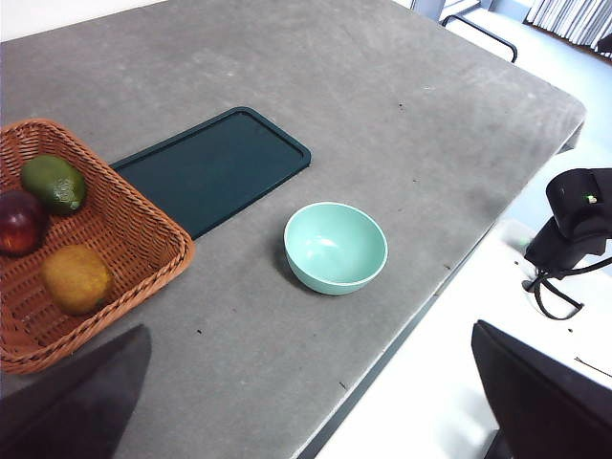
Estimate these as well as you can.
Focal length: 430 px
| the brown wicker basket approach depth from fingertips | 33.8 cm. |
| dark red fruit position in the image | x=19, y=223 |
